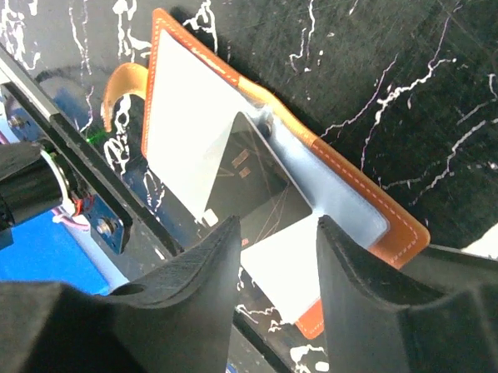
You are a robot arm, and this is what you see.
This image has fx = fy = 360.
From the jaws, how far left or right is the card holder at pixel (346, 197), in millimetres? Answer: Right: 27 millimetres
